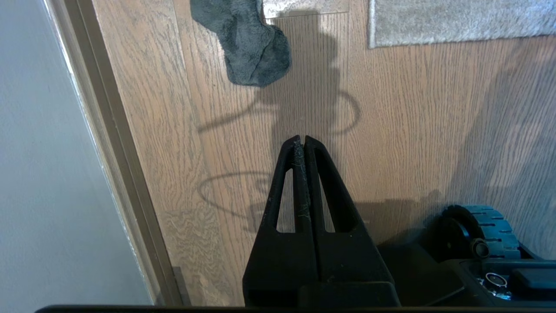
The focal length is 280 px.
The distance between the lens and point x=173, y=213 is 0.56 m.
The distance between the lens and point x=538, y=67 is 0.44 m.
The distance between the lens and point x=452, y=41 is 0.43 m.
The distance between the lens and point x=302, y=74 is 0.45 m.
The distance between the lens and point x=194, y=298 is 0.66 m.
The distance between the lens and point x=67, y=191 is 0.37 m.
